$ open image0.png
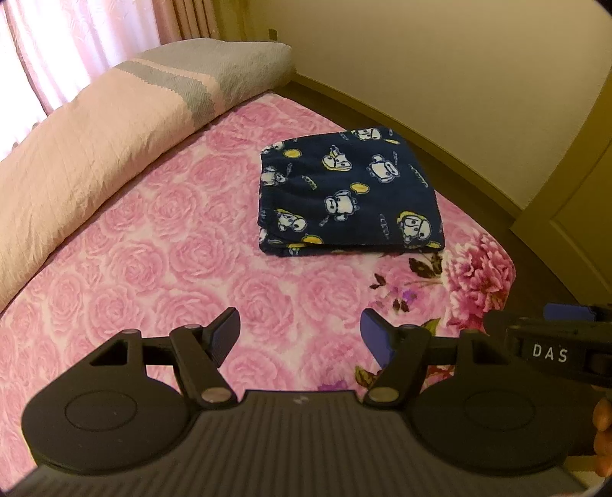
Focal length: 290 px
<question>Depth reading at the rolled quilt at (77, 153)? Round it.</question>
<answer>Roughly 55 centimetres</answer>
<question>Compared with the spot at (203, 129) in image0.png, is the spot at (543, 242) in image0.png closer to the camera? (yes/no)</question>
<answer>No</answer>
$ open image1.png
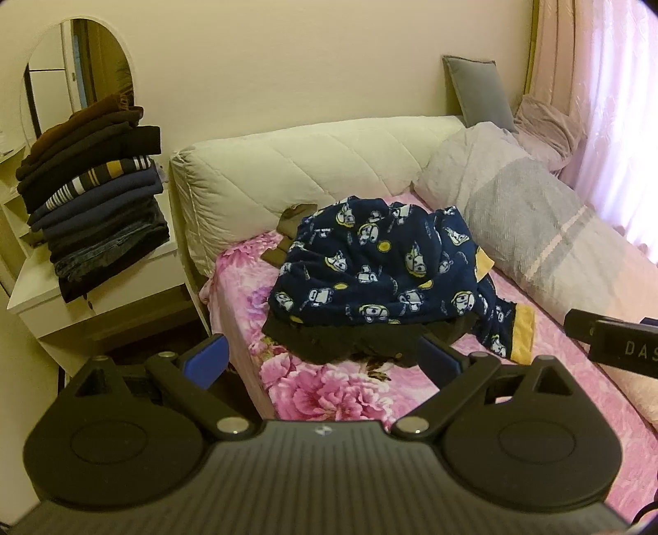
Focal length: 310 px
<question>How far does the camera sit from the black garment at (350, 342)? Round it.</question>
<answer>Roughly 61 centimetres</answer>
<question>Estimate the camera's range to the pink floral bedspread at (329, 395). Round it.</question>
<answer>Roughly 59 centimetres</answer>
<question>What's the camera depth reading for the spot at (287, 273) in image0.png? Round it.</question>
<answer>Roughly 47 centimetres</answer>
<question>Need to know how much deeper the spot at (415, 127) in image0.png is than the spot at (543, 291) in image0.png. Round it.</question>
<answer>Roughly 49 centimetres</answer>
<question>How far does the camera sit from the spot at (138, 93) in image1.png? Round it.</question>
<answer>Roughly 71 centimetres</answer>
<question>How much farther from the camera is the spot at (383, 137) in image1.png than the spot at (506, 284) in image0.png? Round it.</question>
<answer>65 centimetres</answer>
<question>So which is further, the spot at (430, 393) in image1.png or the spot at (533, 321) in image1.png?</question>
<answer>The spot at (533, 321) in image1.png</answer>
